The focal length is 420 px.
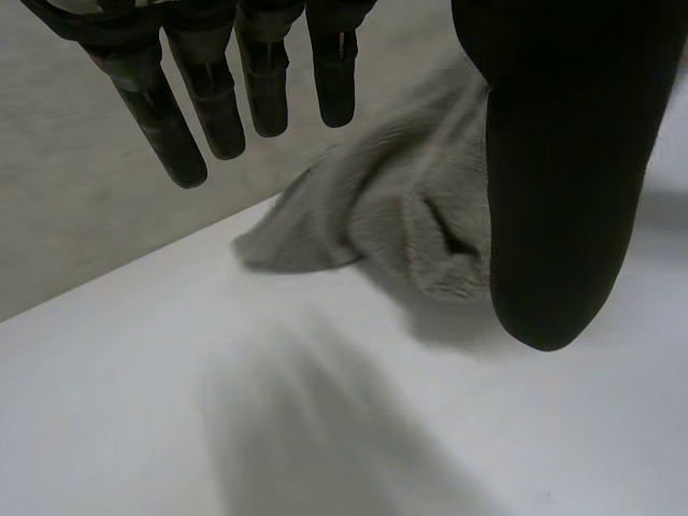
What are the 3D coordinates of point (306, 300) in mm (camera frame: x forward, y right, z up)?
(373, -34, -34)

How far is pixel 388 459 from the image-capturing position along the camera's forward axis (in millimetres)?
233

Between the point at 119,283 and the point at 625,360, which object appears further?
the point at 119,283

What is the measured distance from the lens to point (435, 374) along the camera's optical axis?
27.6 cm

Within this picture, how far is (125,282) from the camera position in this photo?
0.555m

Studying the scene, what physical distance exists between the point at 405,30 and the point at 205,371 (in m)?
0.669

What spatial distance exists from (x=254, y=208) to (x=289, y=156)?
0.105 metres

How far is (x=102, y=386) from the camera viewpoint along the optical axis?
0.339 meters

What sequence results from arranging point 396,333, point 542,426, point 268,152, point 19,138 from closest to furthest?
1. point 542,426
2. point 396,333
3. point 19,138
4. point 268,152

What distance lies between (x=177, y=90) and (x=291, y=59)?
7.12 inches

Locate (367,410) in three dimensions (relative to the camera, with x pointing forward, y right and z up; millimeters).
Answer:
(263, 14, -93)

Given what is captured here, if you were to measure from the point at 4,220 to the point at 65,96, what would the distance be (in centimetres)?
18.1

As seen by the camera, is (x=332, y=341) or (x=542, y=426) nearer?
(x=542, y=426)

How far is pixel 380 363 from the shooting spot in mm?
293

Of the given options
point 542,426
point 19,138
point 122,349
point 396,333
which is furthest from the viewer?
point 19,138

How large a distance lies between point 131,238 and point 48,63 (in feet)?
0.788

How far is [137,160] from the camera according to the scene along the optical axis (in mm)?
596

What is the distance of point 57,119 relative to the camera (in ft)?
1.779

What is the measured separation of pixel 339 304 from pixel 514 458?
18.0 cm

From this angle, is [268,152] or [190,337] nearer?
[190,337]

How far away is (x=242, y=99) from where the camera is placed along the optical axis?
0.637 meters

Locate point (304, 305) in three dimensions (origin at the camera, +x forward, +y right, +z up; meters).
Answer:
(0.367, -0.035, -0.038)

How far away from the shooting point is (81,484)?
254 mm
